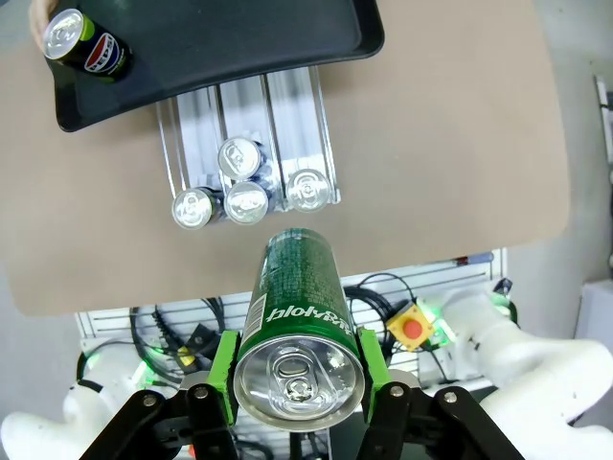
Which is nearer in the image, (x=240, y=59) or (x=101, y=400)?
(x=240, y=59)

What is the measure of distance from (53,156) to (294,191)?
48.6cm

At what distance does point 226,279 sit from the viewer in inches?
22.24

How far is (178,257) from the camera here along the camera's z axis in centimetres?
55.6

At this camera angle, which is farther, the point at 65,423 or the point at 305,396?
the point at 65,423

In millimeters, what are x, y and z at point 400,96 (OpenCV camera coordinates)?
(151, -230, 515)

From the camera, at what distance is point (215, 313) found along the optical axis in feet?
2.340

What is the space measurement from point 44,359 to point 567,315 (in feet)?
10.239

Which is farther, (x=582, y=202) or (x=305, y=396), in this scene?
(x=582, y=202)

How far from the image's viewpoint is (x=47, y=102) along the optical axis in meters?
0.494

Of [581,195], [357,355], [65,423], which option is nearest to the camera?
[357,355]

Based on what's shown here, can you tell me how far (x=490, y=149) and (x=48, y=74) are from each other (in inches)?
32.97

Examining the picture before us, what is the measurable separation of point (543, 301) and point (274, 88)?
182.3cm

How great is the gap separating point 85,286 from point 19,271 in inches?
7.56

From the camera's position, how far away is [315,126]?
1.695 ft

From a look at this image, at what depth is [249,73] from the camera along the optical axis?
1.109ft

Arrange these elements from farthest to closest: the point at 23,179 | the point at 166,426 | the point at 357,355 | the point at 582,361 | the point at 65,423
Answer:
the point at 23,179
the point at 65,423
the point at 582,361
the point at 357,355
the point at 166,426

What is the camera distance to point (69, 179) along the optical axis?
0.525m

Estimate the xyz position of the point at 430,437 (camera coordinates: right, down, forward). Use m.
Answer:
(0.038, 0.062, 0.091)

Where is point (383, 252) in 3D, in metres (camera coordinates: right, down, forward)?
(0.125, 0.022, 0.562)

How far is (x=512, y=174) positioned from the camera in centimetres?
54.1

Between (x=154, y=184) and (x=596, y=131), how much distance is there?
2165 mm

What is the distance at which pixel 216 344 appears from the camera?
71.2cm
